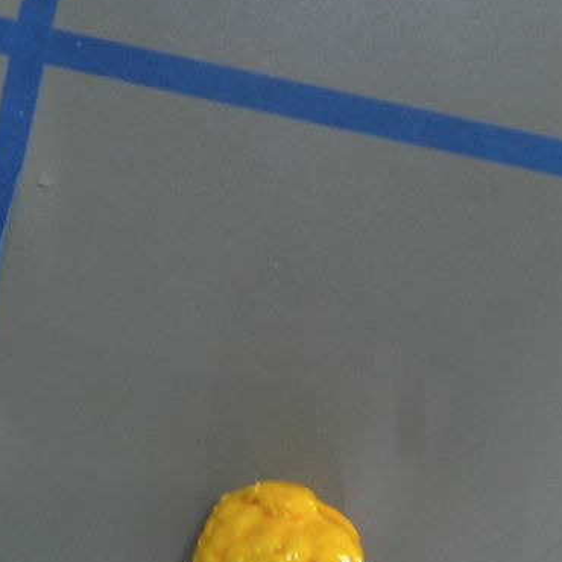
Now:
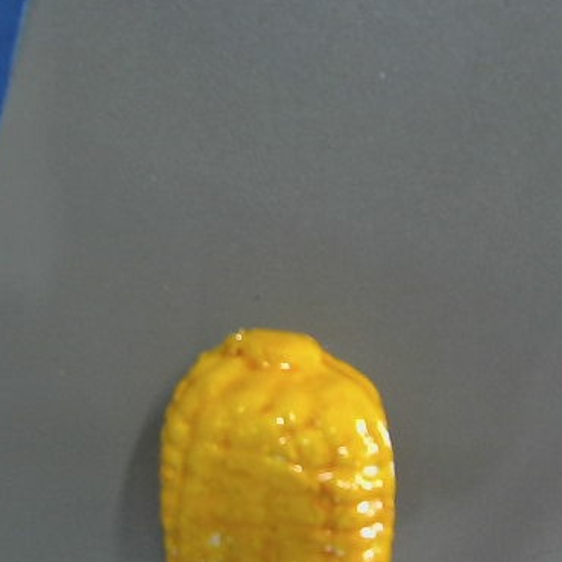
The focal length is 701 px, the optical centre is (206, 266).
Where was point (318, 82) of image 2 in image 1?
[228, 275]
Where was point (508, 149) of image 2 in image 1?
[379, 311]
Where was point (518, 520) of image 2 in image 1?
out of view
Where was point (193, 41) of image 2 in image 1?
[131, 254]
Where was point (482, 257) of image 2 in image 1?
[371, 394]
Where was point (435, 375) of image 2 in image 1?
[347, 490]
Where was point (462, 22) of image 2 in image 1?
[332, 220]
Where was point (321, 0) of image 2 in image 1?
[223, 215]
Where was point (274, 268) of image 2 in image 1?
[211, 418]
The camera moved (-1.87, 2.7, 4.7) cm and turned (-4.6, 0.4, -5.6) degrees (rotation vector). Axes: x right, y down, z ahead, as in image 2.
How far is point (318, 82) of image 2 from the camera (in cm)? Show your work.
Same point in image 1: (228, 275)
Lens distortion: small
Corrected for the turn = (228, 275) rotated by (4.6, -0.4, 5.6) degrees = (225, 221)
Disparity in y = 221 - 82 = 139 px
Pixels from centre = 221 - 266 = -45 px
Depth = (focal length × move down - pixels from centre × move ahead) / disparity = (701 × 2.7 - (-45) × 4.7) / 139 = (1892.7 - (-211.5)) / 139 = 2104.2 / 139 = 15.1 cm
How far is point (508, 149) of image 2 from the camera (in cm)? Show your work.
Same point in image 1: (379, 311)
Lens distortion: small
Corrected for the turn = (379, 311) rotated by (4.6, -0.4, 5.6) degrees = (371, 271)
Disparity in x = 371 - 508 = -137 px
Pixels from centre = 371 - 206 = 165 px
Depth = (focal length × move right - pixels from centre × move ahead) / disparity = (701 × (-1.87) - 165 × 4.7) / (-137) = (-1310.87 - 775.5) / (-137) = -2086.37 / (-137) = 15.2 cm
